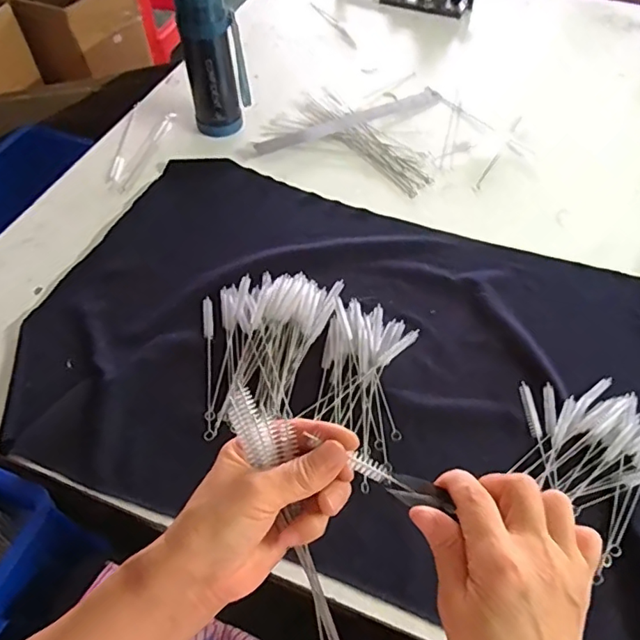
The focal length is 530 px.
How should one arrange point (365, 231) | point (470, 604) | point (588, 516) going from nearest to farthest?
point (470, 604) < point (588, 516) < point (365, 231)

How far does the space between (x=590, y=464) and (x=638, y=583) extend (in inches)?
4.30

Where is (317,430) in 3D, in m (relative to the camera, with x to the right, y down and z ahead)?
(-0.002, 0.064, 0.303)

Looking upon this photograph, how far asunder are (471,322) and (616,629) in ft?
1.09

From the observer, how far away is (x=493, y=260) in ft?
2.21

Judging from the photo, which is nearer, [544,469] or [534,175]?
[544,469]

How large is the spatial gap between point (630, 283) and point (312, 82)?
0.57 meters

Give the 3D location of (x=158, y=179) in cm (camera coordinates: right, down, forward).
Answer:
(-22.1, -19.0, 75.9)

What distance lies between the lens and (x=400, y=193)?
0.74m

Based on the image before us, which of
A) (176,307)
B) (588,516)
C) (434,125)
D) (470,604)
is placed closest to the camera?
(470,604)

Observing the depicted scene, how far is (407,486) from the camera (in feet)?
1.00

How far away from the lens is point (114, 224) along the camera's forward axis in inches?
27.90

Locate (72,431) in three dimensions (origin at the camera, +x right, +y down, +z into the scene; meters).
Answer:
(-0.248, 0.113, 0.534)

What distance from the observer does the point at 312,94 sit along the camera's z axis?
876 millimetres

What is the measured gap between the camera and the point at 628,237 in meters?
0.68

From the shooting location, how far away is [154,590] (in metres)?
0.27

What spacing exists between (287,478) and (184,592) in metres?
0.08

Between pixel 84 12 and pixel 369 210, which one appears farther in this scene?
pixel 84 12

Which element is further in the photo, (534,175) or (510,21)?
(510,21)

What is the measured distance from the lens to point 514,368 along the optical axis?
0.57 metres

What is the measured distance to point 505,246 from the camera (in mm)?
695

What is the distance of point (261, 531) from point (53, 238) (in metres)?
0.56

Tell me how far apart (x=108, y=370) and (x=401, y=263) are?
0.36m
